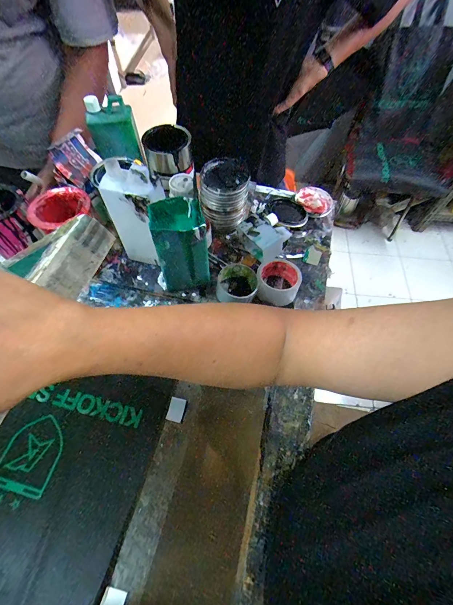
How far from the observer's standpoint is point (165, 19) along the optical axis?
687 mm

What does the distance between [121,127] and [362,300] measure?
4.837 ft

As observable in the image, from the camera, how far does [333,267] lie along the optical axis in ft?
5.646

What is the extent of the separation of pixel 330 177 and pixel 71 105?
5.042 feet

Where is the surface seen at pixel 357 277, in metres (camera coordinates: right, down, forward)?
(0.775, -0.145, 1.683)

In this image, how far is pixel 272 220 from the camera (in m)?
0.657

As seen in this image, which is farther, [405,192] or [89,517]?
[405,192]

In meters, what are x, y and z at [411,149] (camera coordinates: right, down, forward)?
(0.882, -0.729, 1.361)

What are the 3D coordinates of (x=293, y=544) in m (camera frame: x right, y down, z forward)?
(0.095, 0.341, 0.402)

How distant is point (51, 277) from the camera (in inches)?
9.30

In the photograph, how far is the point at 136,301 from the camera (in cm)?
60.9

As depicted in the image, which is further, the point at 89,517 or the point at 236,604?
the point at 89,517

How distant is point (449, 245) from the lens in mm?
1927

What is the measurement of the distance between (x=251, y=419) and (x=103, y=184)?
18.63 inches

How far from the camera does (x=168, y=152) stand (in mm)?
636

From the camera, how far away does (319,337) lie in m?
0.287

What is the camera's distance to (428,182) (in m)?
1.767

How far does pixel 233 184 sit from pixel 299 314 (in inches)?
14.41

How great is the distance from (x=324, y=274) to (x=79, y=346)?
1.893 ft

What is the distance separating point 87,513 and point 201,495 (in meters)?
0.172

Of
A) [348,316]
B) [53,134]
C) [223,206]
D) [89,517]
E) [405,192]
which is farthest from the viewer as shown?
[405,192]

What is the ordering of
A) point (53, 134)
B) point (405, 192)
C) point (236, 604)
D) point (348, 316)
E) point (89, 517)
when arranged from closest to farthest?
point (348, 316), point (236, 604), point (89, 517), point (53, 134), point (405, 192)
